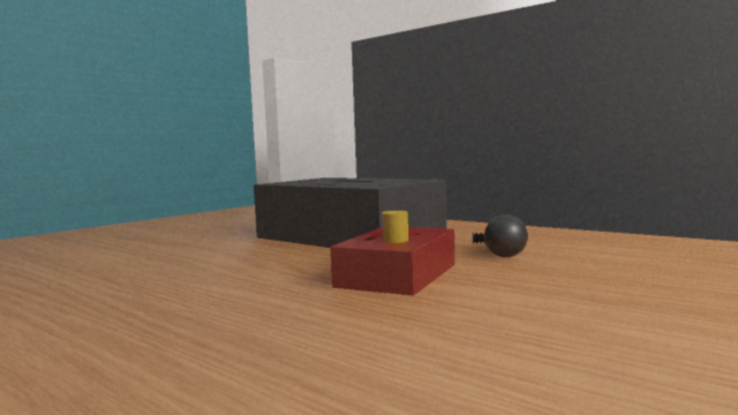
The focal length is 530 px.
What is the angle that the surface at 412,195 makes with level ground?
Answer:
approximately 90 deg
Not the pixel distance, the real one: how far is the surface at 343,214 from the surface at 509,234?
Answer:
approximately 18.4cm
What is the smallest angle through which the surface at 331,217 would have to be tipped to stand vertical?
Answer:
approximately 0 deg
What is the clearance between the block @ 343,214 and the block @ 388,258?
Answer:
approximately 2.5cm
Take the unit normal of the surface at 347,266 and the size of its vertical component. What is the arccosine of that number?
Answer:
approximately 90 deg
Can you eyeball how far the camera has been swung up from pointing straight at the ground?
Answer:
approximately 83 deg
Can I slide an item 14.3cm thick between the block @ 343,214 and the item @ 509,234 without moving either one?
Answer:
no
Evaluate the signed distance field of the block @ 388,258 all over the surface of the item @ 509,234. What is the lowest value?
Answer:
approximately 3.9cm
